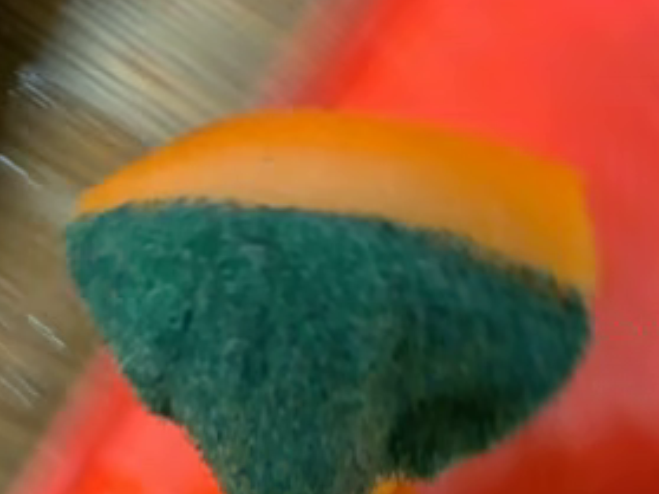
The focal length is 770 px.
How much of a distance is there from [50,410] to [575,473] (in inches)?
5.68

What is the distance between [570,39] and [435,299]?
5.36 inches

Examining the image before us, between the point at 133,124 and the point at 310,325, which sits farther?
the point at 133,124

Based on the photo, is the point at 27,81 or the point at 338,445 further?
the point at 27,81

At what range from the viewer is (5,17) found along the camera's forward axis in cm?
18.4

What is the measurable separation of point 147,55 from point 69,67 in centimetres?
1.9

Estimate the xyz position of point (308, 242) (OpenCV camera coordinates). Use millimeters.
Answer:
(-2, 0, 83)

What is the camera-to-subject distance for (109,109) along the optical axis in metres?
0.190

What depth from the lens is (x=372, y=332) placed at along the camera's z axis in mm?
83

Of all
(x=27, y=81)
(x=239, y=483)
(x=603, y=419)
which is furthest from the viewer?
(x=603, y=419)

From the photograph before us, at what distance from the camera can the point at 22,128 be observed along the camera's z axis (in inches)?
7.40

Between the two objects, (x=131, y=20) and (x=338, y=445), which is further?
(x=131, y=20)

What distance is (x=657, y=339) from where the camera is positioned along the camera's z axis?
0.211 metres

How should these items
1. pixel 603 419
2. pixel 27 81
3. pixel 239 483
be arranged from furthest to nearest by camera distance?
pixel 603 419, pixel 27 81, pixel 239 483

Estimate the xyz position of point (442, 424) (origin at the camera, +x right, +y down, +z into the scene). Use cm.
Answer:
(1.3, 2.0, 8.8)

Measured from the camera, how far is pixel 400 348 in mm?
84

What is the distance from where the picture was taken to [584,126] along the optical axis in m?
0.201

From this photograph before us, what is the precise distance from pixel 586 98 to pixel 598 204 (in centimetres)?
2.8

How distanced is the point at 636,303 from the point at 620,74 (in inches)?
2.38

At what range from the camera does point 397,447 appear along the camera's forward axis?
86mm

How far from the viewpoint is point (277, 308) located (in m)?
0.082

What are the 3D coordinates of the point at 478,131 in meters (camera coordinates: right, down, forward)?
(0.038, -0.029, 0.198)

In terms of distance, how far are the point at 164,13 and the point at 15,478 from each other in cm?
12.8
